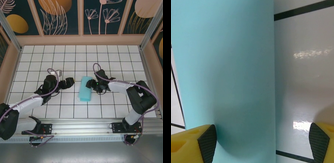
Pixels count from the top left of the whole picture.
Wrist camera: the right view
Query: By how much should the gripper move forward to bring its tips level with the paper @ (223, 61)?
Result: I'd say 0.7 in.
Query: Relative to where the hand is now, is the paper @ (223, 61) left or right?
Result: Looks like left.
Query: Compute the up-down displacement of the paper @ (223, 61) from the gripper's pointing axis in the tool frame.
Result: Jog 1.6 in up.
